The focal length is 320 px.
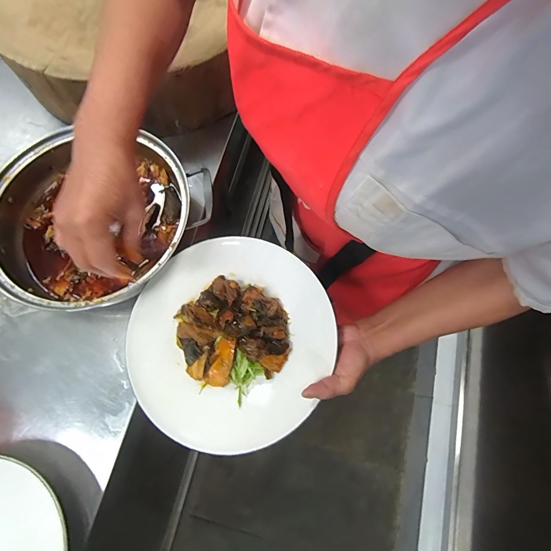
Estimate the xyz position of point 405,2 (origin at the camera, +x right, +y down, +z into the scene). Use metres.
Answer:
(0.062, -0.131, 0.153)

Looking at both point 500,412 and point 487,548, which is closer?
point 487,548

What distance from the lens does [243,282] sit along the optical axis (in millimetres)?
443

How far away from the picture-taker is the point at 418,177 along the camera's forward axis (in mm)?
200

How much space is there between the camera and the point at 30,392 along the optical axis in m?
0.418

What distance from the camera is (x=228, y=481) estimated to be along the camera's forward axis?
3.439ft

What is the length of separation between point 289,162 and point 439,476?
3.439ft

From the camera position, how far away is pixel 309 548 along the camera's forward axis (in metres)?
0.977

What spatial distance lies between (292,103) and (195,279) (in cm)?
27.6

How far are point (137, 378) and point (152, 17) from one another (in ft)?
1.258

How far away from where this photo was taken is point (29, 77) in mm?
465

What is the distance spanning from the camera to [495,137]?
16.8 cm

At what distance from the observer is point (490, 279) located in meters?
0.341

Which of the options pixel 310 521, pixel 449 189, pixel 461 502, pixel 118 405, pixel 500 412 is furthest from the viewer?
pixel 500 412

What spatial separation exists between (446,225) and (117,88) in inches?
11.94

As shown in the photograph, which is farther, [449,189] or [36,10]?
[36,10]

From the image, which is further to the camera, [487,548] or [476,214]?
[487,548]

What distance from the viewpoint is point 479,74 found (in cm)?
15.7

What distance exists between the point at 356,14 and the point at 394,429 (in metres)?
1.234

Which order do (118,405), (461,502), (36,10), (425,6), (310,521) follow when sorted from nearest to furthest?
(425,6), (118,405), (36,10), (461,502), (310,521)

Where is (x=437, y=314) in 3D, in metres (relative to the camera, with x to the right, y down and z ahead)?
(0.185, 0.045, 0.366)

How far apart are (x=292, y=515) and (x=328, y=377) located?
0.913 m

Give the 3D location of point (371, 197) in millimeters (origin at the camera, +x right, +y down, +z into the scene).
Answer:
(68, -55, 227)
